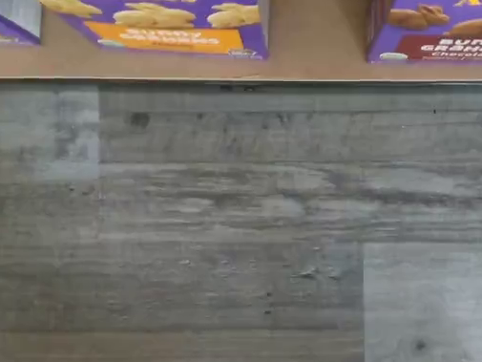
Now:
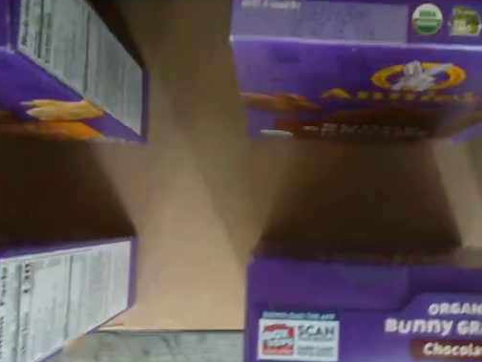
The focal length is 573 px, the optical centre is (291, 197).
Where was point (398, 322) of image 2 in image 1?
out of view
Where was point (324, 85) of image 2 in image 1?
out of view
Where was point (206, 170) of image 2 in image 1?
out of view
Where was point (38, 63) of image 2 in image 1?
out of view
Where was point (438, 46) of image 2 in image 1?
out of view
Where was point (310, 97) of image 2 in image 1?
out of view
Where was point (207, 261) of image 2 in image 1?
[324, 25]
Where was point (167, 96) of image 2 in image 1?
out of view
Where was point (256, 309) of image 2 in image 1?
out of view
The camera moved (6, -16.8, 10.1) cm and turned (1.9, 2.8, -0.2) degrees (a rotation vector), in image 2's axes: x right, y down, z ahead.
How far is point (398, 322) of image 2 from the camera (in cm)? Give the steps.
Match in image 1: out of view, so can't triangulate
Depth ≈ 17.9 cm
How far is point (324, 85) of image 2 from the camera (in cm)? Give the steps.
Match in image 1: out of view, so can't triangulate
Depth ≈ 23.5 cm
